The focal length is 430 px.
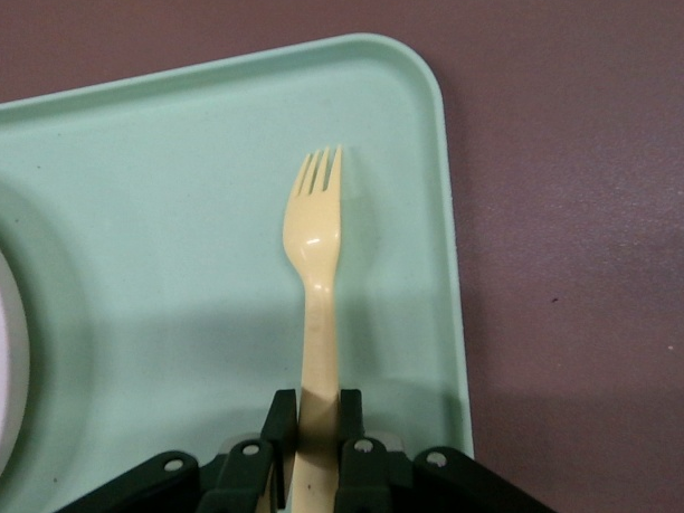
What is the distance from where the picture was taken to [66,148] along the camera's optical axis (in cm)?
21.0

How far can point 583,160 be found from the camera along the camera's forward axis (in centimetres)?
16.0

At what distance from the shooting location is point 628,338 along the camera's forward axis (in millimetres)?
153

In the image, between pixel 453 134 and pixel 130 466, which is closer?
pixel 453 134

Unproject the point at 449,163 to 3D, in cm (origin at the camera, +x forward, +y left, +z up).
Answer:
(17.1, -4.3, 3.7)

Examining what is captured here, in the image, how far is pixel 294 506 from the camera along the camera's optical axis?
136mm

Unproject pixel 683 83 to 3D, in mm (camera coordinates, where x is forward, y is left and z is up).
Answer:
(154, -124, 63)

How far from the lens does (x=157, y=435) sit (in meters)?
0.191

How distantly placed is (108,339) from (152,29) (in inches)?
5.80

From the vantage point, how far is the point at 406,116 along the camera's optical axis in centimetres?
17.3

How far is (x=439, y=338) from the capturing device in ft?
0.543

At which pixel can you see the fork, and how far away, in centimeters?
(315,273), 15.9 centimeters

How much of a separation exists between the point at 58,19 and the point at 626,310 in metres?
0.289

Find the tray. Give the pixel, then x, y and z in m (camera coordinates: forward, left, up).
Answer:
[154,211], at (0.197, 0.085, 0.020)

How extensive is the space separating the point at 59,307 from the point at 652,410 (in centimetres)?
25.2

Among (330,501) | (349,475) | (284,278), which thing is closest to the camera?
(349,475)

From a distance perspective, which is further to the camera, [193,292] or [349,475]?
[193,292]

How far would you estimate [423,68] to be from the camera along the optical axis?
162mm

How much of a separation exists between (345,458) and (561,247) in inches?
4.30
